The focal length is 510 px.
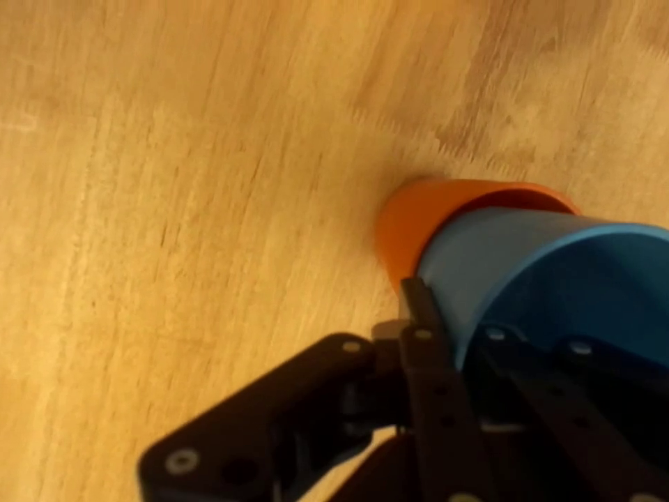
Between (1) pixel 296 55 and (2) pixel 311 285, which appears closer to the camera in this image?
(1) pixel 296 55

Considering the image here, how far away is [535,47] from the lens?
255 mm

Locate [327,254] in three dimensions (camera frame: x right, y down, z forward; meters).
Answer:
(-0.004, 0.002, 0.264)

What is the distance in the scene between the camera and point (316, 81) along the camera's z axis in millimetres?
239

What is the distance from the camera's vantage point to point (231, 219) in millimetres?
249

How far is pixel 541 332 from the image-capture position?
0.206 m

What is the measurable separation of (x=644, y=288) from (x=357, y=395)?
0.359 ft

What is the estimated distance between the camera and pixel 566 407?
0.304ft

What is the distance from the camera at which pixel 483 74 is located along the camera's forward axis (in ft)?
0.832

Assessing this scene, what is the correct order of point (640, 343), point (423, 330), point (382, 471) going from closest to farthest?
point (382, 471)
point (423, 330)
point (640, 343)

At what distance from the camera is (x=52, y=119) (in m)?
0.221

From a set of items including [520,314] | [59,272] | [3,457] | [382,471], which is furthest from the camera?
[3,457]

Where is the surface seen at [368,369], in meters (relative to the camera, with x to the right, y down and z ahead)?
(0.008, 0.028, 0.120)

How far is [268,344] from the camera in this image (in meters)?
0.272

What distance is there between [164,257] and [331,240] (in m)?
0.083

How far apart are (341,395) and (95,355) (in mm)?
185

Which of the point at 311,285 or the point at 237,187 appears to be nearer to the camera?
the point at 237,187

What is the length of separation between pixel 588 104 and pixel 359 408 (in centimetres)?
22.6

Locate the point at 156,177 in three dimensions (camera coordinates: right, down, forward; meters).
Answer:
(-0.082, -0.034, 0.237)

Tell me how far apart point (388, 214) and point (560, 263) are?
8.1cm

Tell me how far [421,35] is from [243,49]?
0.084 metres

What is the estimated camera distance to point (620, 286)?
17.7 centimetres

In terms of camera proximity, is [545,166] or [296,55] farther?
[545,166]
